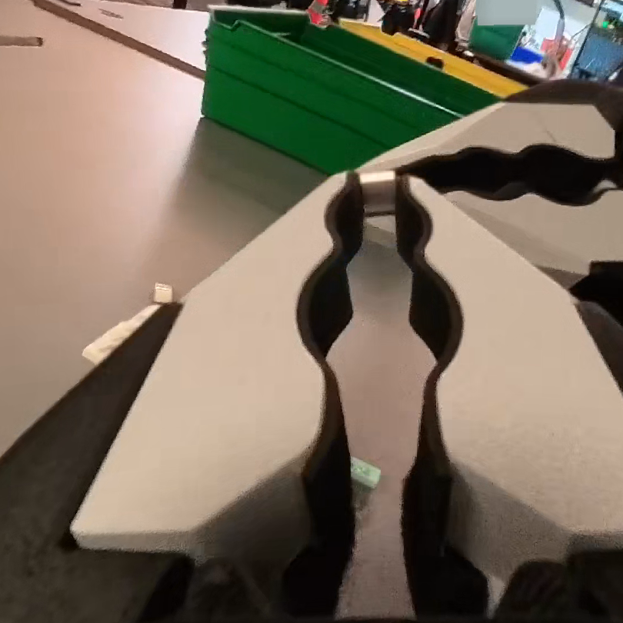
The spot at pixel (x=438, y=301) has a depth from the camera of 100 mm.
The segment joining the spot at pixel (x=513, y=414) and the spot at pixel (x=55, y=134) has a length of 457 mm.
From the look of it, the spot at pixel (x=580, y=256) is 159 mm from the camera.
The image puts the spot at pixel (x=55, y=134) at a depth of 460 mm.
